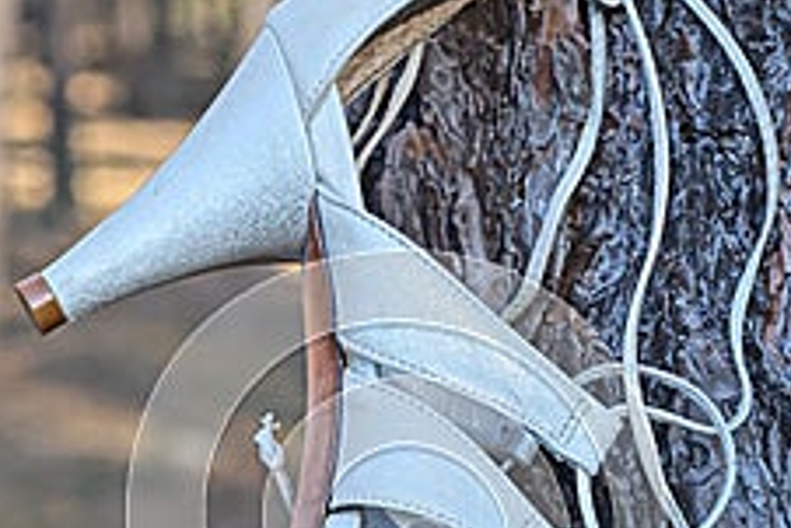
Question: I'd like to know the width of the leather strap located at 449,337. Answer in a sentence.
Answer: Side to side, the width of the leather strap located at 449,337 is about 0.8 in.

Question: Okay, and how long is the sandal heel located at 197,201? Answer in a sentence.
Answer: Measured end to end, the sandal heel located at 197,201 is approximately 2.8 in.

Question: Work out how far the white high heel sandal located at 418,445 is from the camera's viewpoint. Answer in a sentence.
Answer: The image puts the white high heel sandal located at 418,445 at a depth of 29.1 in.

